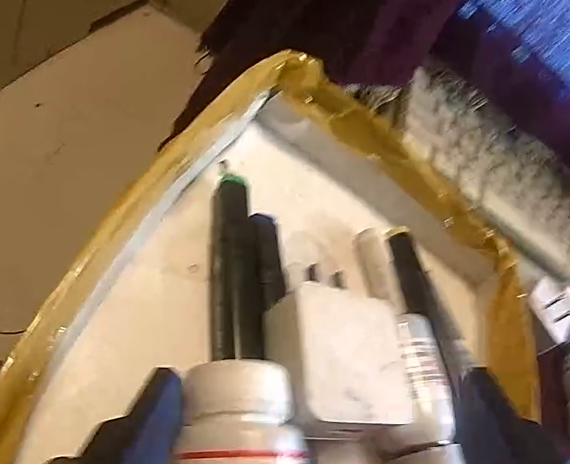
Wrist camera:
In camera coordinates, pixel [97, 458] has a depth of eight centimetres.
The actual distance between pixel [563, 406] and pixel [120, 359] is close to twenty-eight centimetres.
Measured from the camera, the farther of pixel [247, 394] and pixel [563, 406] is pixel [563, 406].
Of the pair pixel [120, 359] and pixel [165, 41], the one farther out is pixel [165, 41].
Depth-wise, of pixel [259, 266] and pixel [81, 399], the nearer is pixel [81, 399].
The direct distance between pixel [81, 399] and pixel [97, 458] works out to six centimetres.
